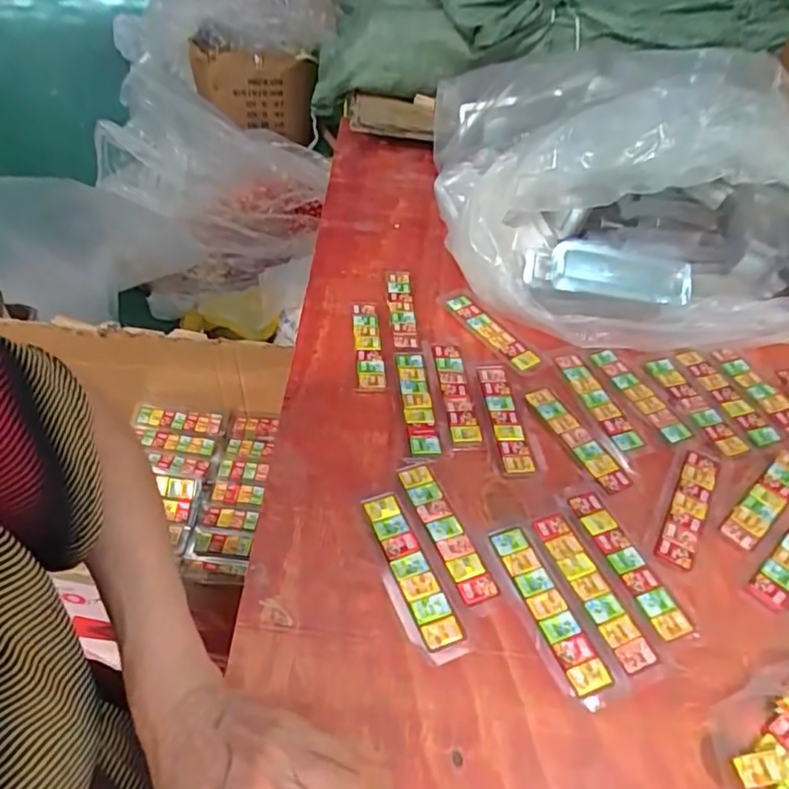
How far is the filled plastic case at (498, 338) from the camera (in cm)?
59.0
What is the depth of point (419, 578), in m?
0.41
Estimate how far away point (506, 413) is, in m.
0.51
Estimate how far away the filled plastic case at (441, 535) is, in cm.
43.7
